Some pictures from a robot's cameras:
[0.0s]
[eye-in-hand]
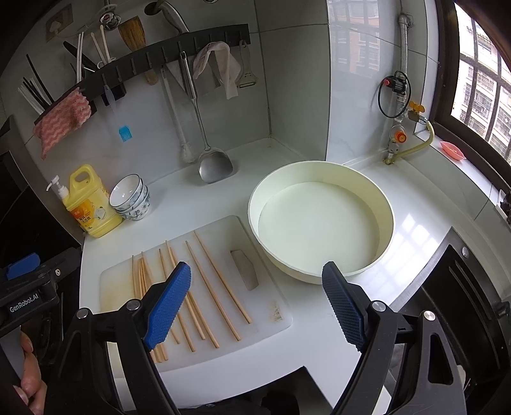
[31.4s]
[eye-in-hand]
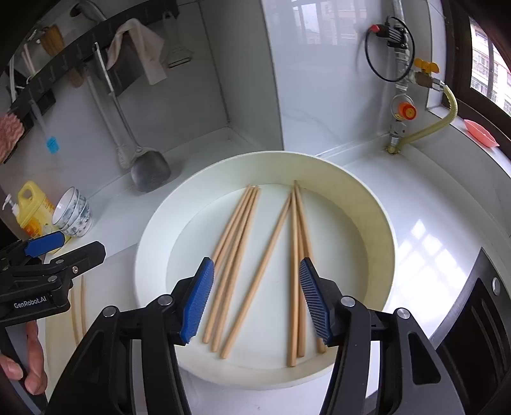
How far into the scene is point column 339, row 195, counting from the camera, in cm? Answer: 25.3 centimetres
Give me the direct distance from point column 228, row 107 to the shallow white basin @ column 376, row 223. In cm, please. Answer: 42.0 centimetres
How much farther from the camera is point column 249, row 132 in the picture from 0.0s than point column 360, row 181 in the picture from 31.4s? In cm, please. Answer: 38.2 centimetres
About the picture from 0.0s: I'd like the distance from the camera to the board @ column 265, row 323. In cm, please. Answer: 28.9 centimetres
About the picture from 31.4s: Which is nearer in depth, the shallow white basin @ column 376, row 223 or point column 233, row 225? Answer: The shallow white basin @ column 376, row 223
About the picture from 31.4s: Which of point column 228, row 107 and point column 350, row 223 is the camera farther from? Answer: Point column 228, row 107
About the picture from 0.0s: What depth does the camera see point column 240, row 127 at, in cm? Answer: 56.6 centimetres
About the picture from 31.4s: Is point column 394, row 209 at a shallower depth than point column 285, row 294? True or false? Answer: False
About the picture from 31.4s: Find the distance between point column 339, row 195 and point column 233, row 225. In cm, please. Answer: 15.3 centimetres
